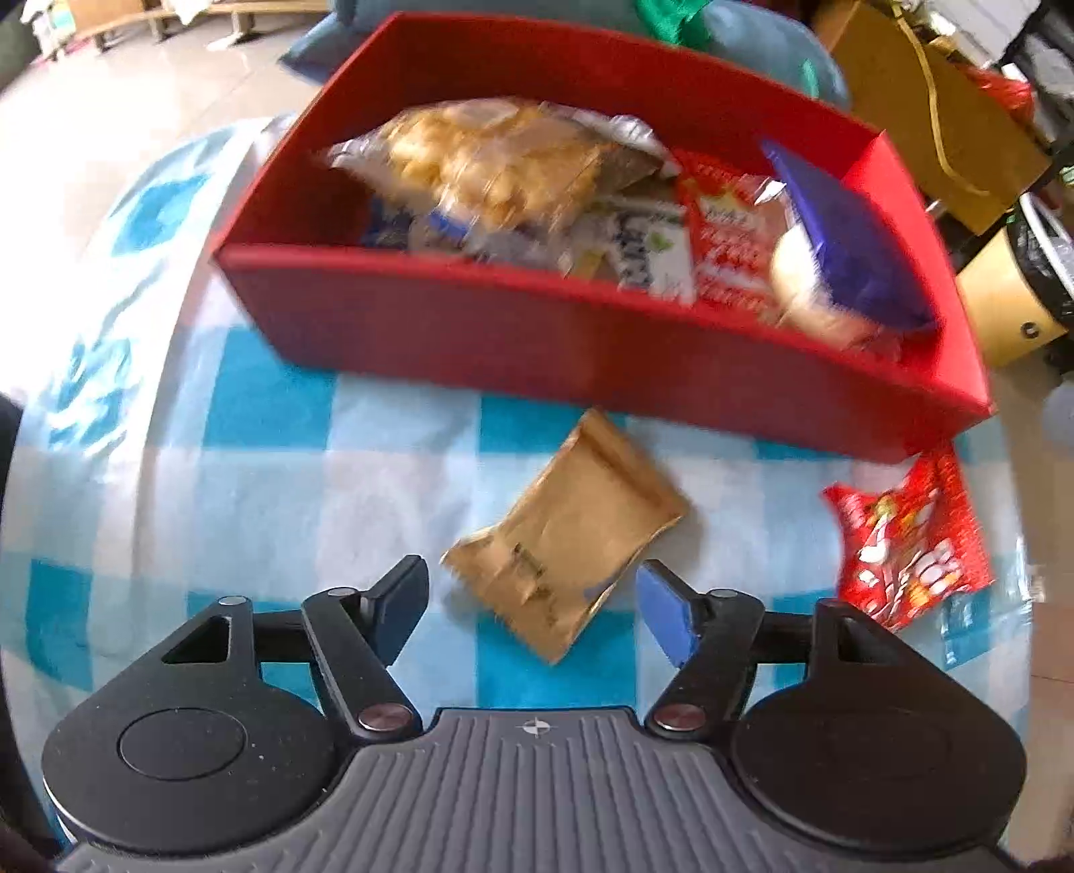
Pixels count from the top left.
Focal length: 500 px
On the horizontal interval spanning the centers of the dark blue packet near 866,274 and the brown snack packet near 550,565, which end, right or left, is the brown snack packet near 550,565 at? left
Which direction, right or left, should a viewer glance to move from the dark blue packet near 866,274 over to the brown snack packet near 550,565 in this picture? left
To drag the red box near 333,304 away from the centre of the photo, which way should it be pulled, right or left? left
